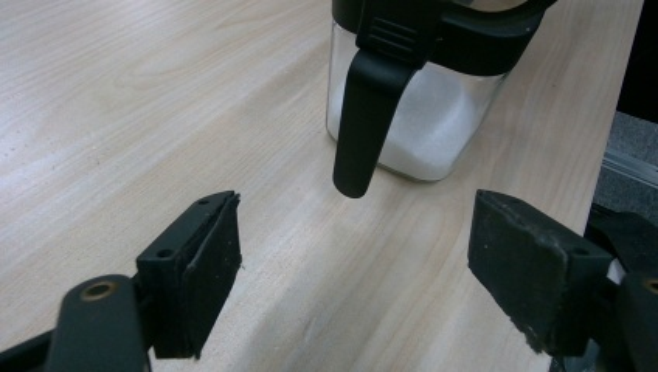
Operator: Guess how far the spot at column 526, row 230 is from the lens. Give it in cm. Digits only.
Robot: 7.7
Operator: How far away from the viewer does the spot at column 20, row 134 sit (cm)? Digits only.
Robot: 17.5
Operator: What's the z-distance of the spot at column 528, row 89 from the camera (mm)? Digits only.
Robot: 225
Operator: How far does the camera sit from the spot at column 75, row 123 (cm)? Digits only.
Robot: 18.3
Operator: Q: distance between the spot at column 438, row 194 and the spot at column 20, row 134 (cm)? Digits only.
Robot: 21.8
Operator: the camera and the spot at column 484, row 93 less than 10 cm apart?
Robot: no
